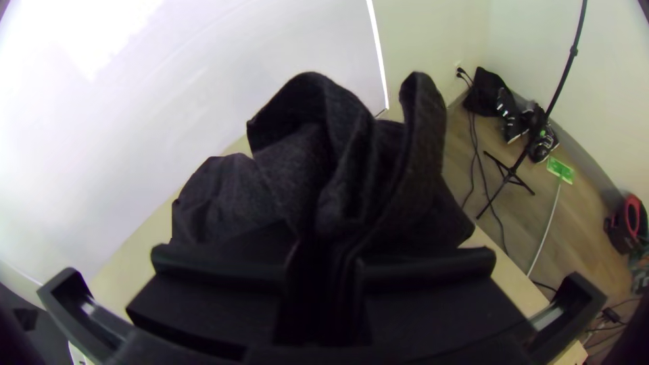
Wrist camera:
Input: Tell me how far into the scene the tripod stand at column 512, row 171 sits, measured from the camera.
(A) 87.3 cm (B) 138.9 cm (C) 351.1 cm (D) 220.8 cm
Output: (A) 87.3 cm
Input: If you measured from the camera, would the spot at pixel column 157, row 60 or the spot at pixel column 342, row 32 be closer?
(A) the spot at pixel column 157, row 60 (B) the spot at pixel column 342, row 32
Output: (A) the spot at pixel column 157, row 60
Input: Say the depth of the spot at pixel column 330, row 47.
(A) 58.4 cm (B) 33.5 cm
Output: (A) 58.4 cm
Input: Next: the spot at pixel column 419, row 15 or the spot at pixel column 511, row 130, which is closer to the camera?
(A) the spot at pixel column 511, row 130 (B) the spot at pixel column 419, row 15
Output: (B) the spot at pixel column 419, row 15
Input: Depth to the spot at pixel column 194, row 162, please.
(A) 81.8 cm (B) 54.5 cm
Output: (B) 54.5 cm
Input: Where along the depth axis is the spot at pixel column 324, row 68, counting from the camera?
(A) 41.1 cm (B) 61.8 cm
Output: (B) 61.8 cm
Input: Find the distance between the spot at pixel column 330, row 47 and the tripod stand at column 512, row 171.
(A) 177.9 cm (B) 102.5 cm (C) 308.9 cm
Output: (B) 102.5 cm
